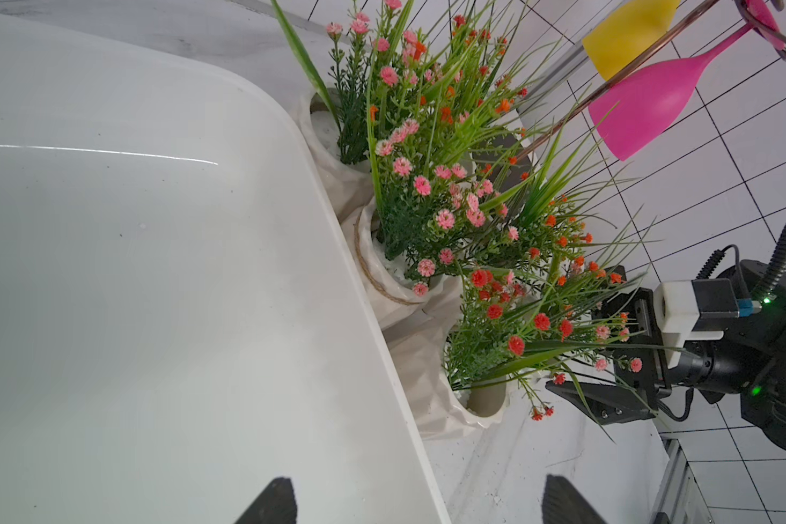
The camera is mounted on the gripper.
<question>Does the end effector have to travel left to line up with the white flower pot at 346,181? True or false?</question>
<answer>True</answer>
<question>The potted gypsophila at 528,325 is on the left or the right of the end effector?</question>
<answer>right</answer>
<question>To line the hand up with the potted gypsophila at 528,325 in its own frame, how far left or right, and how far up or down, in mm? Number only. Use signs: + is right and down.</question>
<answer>69, 26</answer>
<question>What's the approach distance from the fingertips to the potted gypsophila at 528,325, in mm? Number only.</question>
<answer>117</answer>
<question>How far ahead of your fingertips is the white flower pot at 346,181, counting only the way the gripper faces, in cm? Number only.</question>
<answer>20.6</answer>
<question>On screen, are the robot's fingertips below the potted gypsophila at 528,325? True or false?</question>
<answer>True</answer>
